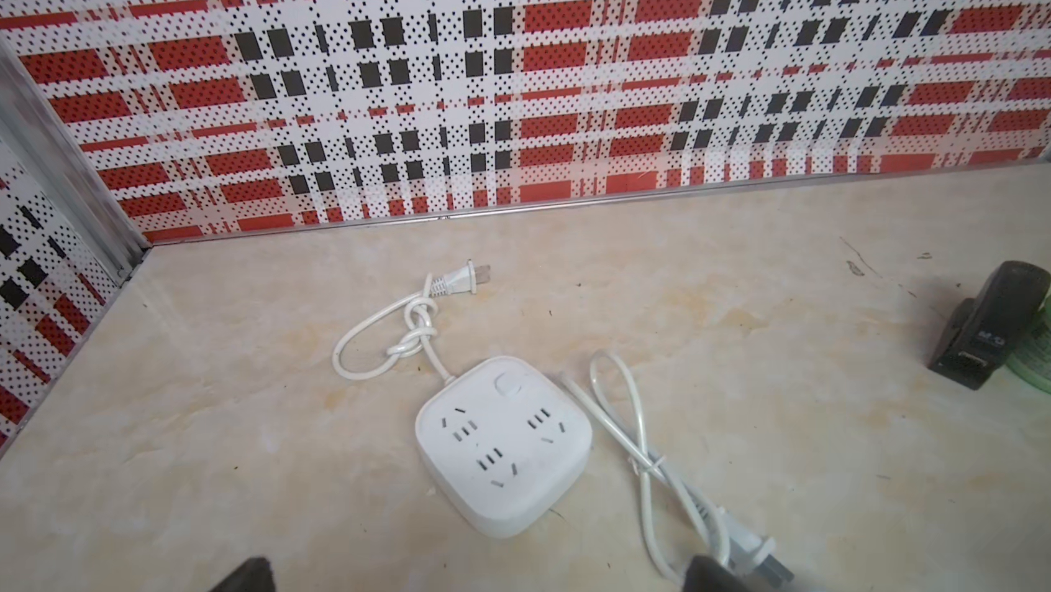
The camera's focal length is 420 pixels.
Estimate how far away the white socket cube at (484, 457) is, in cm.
27.2
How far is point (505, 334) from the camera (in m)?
0.37
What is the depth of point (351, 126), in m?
0.47
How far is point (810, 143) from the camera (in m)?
0.55
